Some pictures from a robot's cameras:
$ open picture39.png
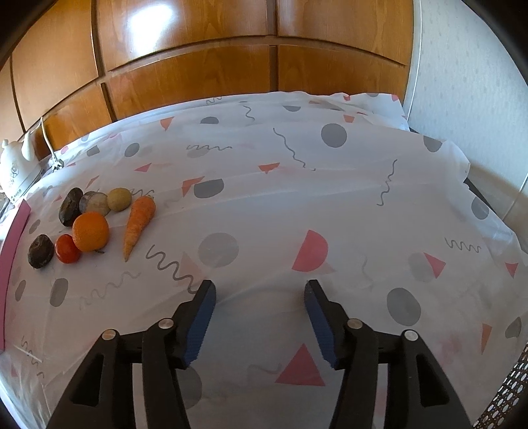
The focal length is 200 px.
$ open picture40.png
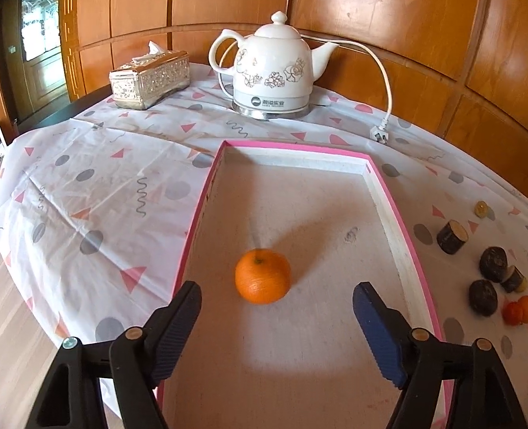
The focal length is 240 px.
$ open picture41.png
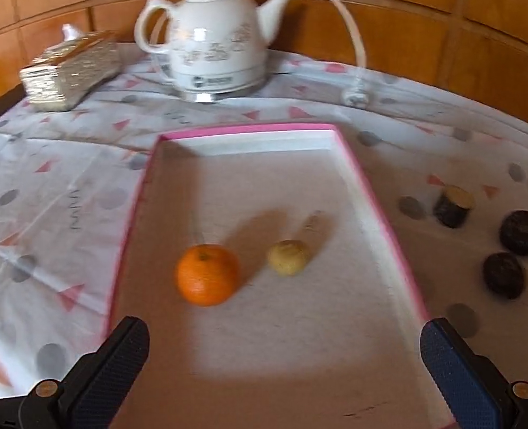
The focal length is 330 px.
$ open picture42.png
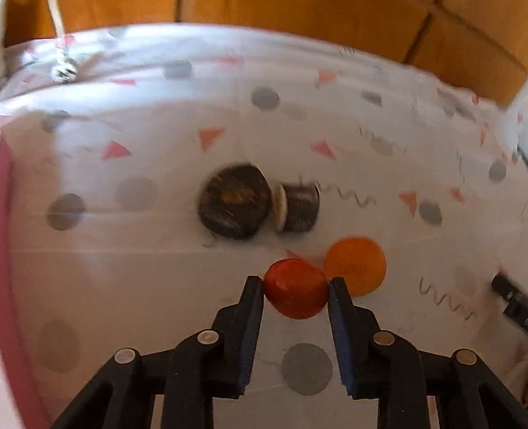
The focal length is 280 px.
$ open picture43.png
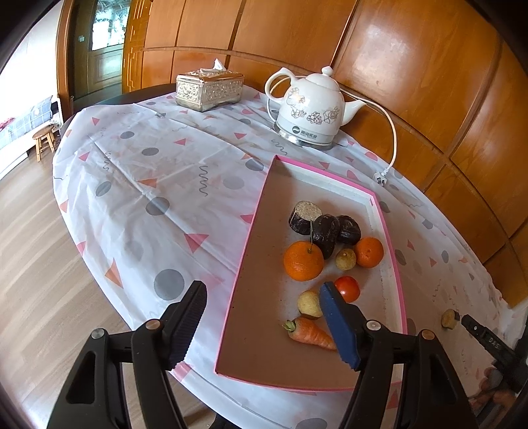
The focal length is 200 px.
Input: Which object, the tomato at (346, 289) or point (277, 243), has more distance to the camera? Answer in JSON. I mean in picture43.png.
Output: {"answer": "point (277, 243)"}
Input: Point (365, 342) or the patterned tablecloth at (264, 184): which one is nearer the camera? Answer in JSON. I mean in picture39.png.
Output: {"answer": "point (365, 342)"}
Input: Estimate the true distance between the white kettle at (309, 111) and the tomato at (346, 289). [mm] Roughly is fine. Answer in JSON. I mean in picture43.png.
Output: {"answer_mm": 352}
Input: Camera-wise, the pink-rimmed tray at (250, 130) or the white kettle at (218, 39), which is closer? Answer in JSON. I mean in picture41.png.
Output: {"answer": "pink-rimmed tray"}
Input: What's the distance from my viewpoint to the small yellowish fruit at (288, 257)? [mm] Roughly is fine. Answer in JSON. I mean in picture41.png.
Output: {"answer_mm": 220}
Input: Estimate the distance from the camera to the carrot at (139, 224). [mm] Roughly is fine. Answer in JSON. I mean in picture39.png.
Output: {"answer_mm": 153}
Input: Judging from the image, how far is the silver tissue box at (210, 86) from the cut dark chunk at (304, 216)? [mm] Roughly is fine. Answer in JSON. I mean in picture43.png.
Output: {"answer_mm": 421}
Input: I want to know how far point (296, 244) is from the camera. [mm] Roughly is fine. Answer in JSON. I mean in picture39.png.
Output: {"answer_mm": 146}
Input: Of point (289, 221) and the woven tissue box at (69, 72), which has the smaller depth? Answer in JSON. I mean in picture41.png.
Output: {"answer": "point (289, 221)"}
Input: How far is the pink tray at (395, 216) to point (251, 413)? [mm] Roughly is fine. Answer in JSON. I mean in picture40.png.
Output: {"answer_mm": 211}
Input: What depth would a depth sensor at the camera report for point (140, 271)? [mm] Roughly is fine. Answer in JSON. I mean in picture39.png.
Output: {"answer_mm": 133}
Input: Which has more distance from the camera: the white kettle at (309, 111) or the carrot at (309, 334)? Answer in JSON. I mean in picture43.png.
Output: {"answer": "white kettle"}
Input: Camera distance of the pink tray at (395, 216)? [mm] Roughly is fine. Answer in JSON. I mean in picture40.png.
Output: {"answer_mm": 214}
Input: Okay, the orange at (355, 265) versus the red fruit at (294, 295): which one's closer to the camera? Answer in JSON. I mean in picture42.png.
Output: {"answer": "red fruit"}
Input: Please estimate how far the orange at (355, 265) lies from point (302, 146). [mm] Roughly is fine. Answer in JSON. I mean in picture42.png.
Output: {"answer_mm": 133}
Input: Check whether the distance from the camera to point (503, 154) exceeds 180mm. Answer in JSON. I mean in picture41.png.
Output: {"answer": true}
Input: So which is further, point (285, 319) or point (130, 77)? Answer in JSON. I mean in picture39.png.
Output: {"answer": "point (130, 77)"}
